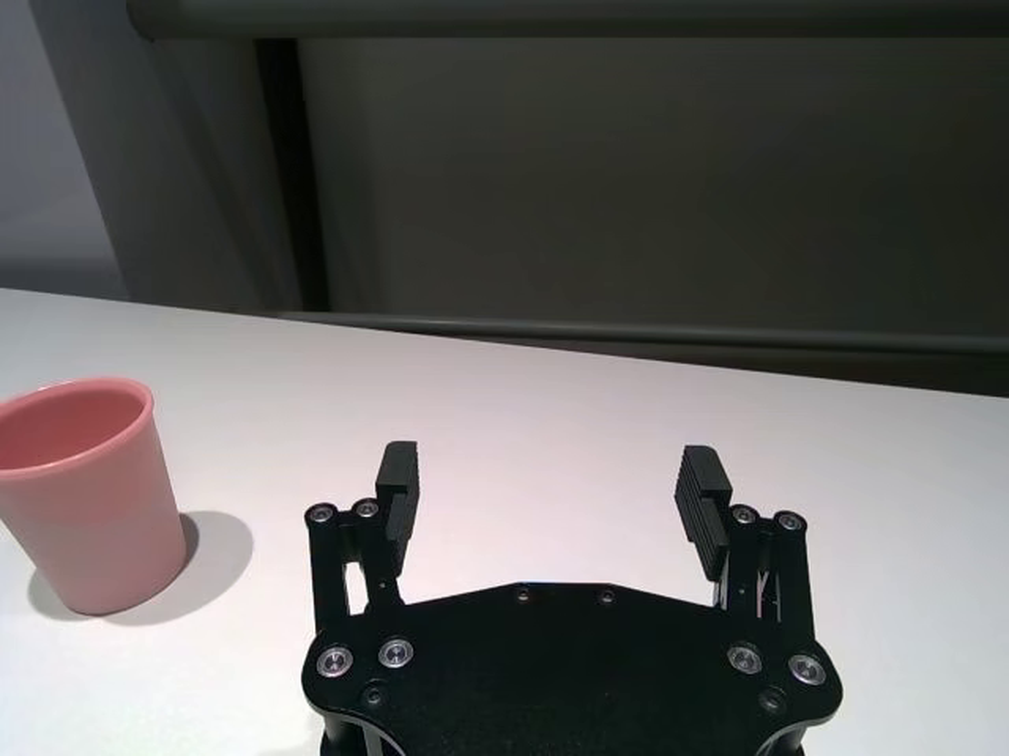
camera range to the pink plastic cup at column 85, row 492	22.7 cm.
